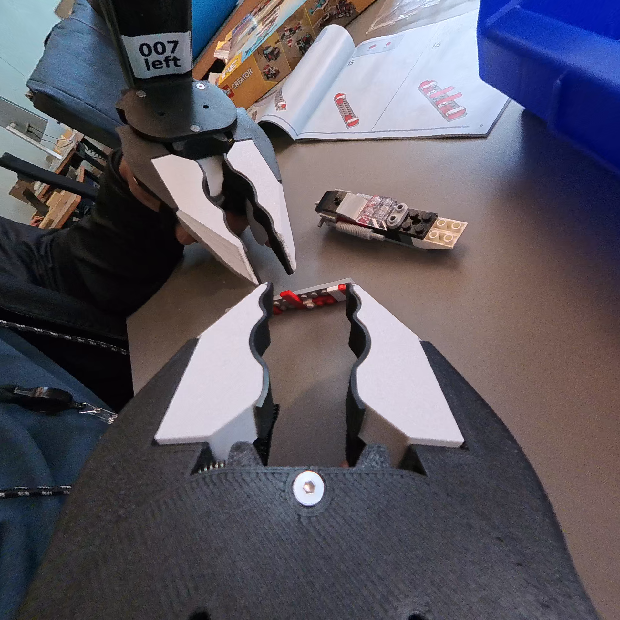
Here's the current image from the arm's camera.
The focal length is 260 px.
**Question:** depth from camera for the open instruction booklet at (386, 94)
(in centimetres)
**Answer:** 23.4

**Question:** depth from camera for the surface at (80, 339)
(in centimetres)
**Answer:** 27.9

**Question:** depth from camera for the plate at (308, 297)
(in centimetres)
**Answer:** 18.0

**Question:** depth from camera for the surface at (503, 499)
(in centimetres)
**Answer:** 5.4

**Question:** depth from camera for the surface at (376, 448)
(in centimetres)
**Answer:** 6.1

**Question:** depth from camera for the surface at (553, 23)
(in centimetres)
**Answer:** 10.9

